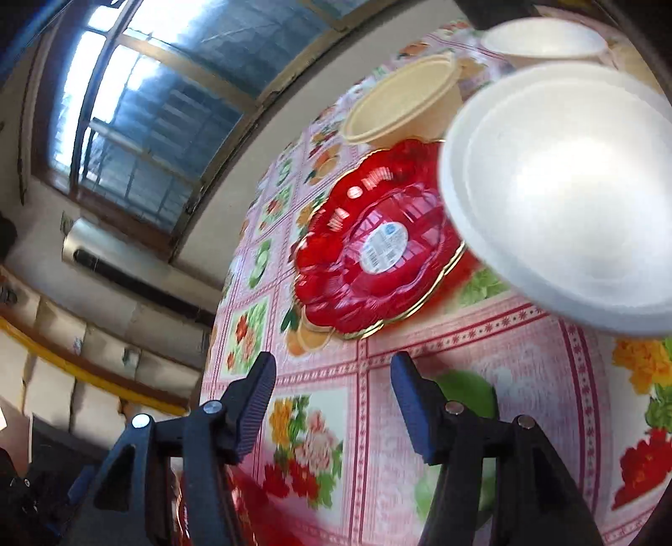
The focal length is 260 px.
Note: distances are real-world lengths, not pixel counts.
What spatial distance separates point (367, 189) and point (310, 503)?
24.8 centimetres

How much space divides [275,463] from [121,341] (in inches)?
75.18

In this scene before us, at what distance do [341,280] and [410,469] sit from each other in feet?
0.442

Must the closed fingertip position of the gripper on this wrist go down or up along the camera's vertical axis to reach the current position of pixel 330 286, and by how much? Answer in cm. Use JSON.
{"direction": "up", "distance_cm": 3.9}

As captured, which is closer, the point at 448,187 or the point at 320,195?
the point at 448,187

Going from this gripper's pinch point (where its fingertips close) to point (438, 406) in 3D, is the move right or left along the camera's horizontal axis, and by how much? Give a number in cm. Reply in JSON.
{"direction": "right", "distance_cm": 3.5}

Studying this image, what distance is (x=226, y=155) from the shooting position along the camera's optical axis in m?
1.216

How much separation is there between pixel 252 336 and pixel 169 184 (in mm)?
1787

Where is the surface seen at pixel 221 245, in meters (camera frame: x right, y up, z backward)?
(-0.779, 0.308, -1.692)

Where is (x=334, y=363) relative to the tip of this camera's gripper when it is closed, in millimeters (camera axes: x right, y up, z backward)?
(1, -18, -56)

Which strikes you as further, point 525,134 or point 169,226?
point 169,226

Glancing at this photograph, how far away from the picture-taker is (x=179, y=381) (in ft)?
5.496

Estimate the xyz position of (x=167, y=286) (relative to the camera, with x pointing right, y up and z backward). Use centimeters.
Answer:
(-115.1, 2.3, -155.2)

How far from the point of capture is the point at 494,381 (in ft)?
0.327

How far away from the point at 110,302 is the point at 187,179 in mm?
1156

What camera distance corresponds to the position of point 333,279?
0.193m

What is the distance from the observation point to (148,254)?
1542mm

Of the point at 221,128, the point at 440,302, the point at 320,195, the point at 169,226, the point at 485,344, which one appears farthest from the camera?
the point at 169,226

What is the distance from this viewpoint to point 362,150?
295 mm

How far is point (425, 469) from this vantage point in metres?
0.102

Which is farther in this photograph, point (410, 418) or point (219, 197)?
point (219, 197)

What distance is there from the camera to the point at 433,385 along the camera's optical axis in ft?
0.283

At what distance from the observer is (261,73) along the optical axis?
942 millimetres

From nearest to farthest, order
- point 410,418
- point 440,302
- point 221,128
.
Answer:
point 410,418, point 440,302, point 221,128

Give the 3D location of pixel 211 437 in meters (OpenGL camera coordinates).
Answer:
(-0.036, -0.044, -0.062)

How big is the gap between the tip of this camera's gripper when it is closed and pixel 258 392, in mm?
47

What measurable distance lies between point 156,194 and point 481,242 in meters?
2.141
